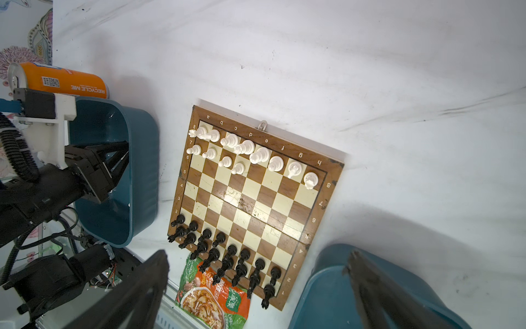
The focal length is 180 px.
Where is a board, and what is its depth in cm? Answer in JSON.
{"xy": [260, 206], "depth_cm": 27.9}
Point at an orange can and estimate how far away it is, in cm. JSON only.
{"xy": [41, 80], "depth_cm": 28.6}
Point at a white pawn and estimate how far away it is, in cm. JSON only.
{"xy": [194, 150], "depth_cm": 29.7}
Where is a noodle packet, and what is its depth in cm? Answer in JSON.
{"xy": [218, 304], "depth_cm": 34.0}
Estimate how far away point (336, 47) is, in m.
0.23
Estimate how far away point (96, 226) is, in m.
0.37
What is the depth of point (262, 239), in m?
0.28
